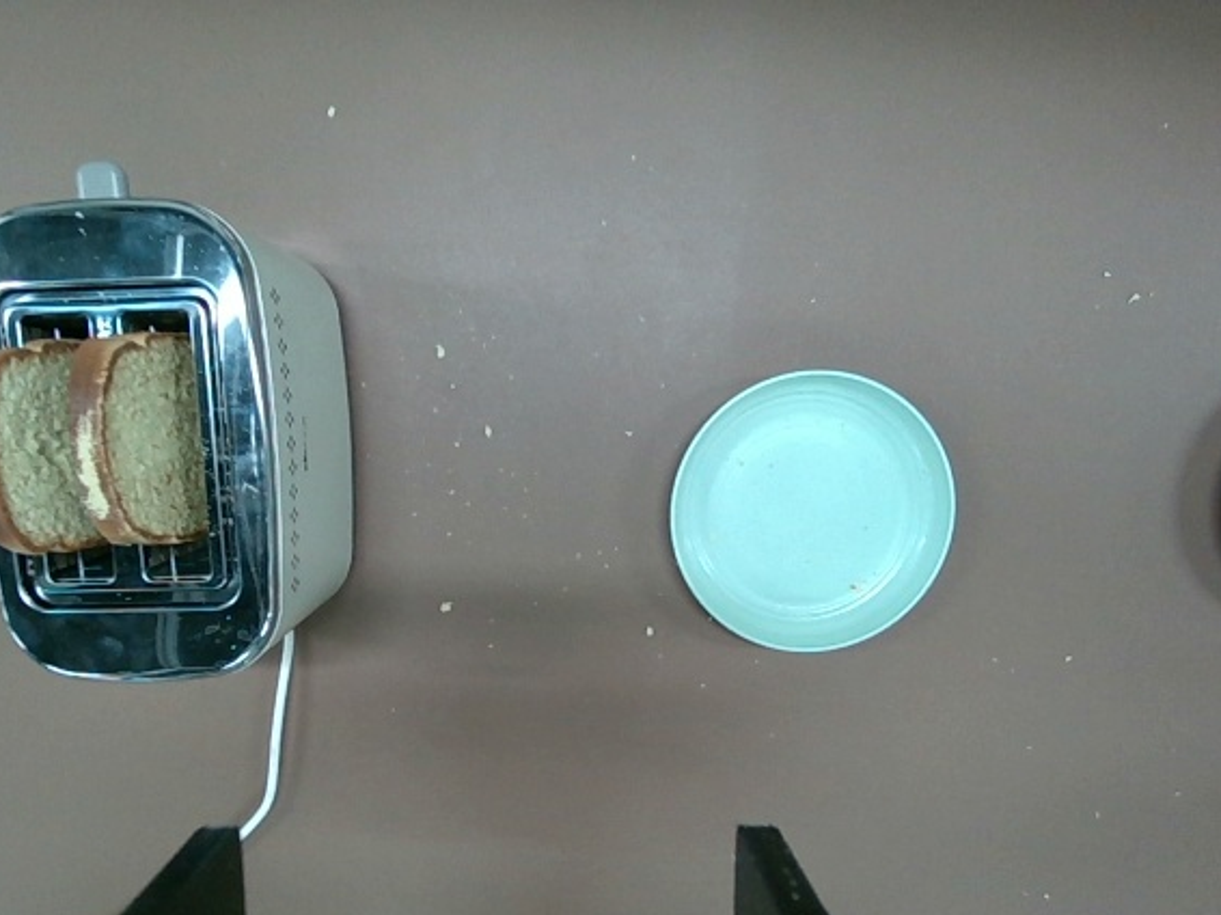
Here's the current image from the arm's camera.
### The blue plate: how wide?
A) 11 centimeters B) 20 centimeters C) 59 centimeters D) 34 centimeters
B

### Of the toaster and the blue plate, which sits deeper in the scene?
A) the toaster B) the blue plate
B

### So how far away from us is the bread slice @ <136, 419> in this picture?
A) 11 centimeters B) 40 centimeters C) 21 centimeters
B

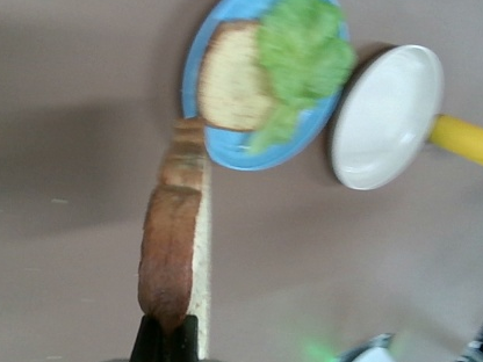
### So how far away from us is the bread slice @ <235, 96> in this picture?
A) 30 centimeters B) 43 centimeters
B

